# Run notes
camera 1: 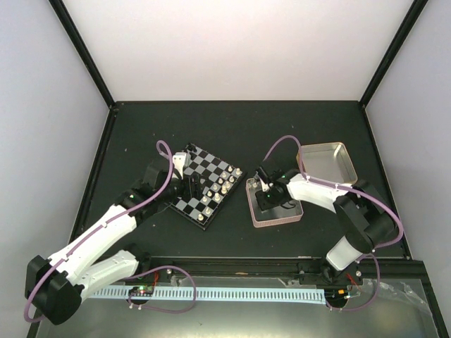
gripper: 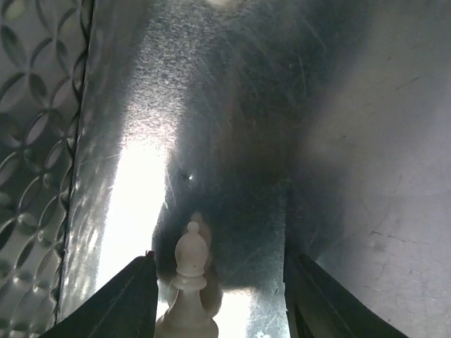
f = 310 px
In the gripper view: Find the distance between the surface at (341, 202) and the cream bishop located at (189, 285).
51 millimeters
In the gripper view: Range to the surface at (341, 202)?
94 millimeters
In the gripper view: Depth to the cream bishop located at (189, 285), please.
94 millimeters
